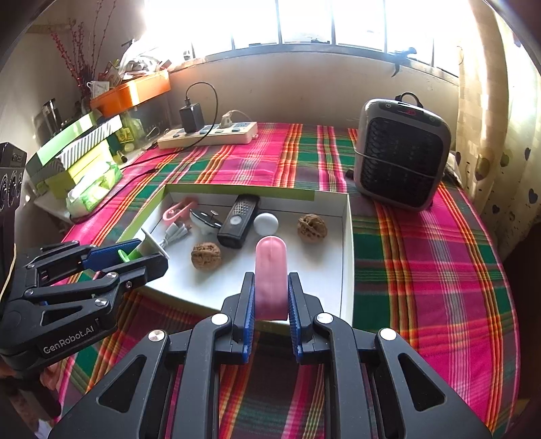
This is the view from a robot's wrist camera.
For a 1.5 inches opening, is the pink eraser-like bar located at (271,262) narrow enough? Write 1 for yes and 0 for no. 1
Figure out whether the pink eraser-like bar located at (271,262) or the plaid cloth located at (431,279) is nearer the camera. The pink eraser-like bar.
